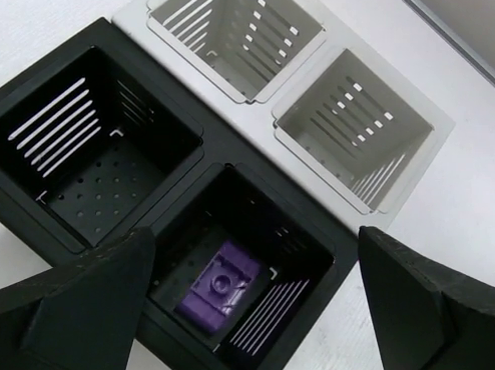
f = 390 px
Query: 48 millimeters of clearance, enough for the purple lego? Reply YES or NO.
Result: YES
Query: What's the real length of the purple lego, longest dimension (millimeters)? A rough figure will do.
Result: 57 millimeters
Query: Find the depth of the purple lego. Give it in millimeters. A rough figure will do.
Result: 272 millimeters
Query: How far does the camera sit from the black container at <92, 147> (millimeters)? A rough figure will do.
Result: 285 millimeters
